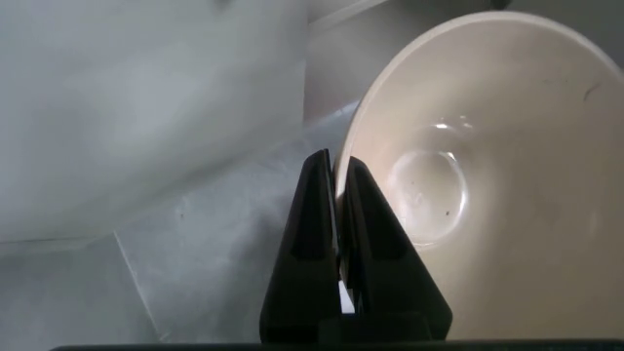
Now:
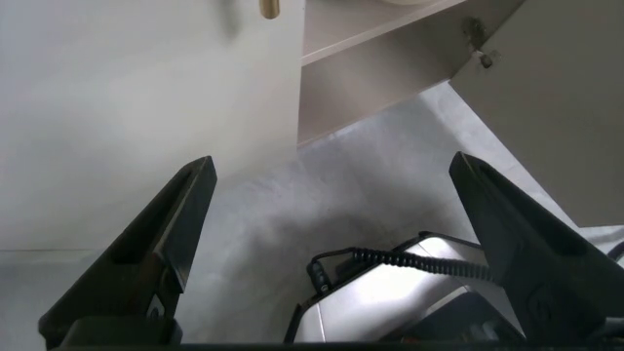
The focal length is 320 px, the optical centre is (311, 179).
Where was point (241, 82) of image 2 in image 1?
[238, 54]
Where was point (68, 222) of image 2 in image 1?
[65, 212]
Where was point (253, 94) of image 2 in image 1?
[252, 67]
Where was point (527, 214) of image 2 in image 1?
on the gripper
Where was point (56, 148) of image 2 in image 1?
[34, 135]
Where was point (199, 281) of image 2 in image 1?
[207, 264]
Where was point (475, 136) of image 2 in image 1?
hidden
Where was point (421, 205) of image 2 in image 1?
hidden
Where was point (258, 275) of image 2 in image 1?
[267, 257]
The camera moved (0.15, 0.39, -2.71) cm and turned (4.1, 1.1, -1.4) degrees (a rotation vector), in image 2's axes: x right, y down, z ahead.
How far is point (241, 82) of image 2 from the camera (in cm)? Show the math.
Match in image 1: (238, 54)
Lens distortion: small
Without the rotation = (238, 54) rotated by (-4.1, -1.1, 1.4) degrees = (236, 77)
Disparity in x = 236 - 241 = -5 px, too small to triangulate
Depth: about 29.2 cm
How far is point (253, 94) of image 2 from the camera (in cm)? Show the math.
Match in image 1: (252, 67)
Lens distortion: small
Without the rotation = (252, 67) rotated by (-4.1, -1.1, 1.4) degrees = (249, 90)
Disparity in x = 249 - 253 = -4 px, too small to triangulate
Depth: about 32.1 cm
